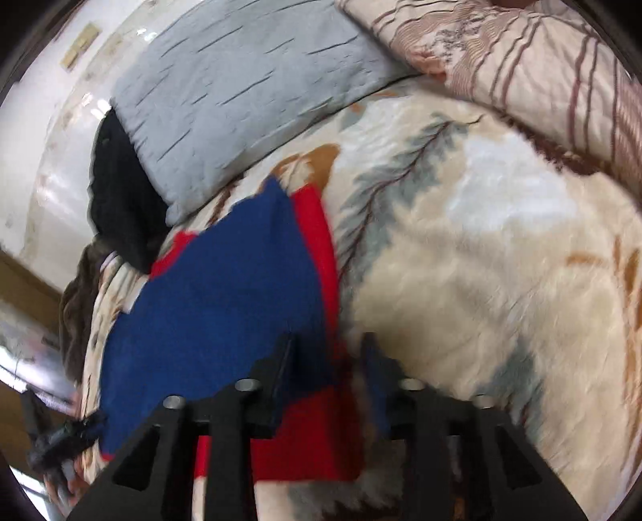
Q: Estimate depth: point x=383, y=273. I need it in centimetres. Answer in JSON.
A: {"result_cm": 14.5}
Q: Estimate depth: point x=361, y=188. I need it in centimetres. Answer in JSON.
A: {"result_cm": 18.0}
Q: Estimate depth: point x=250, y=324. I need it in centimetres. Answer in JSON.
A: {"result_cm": 14.7}
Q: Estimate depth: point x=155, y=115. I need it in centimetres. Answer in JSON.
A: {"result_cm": 26.0}
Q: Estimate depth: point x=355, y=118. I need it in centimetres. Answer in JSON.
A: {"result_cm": 25.4}
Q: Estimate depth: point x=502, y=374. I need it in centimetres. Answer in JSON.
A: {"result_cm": 8.0}
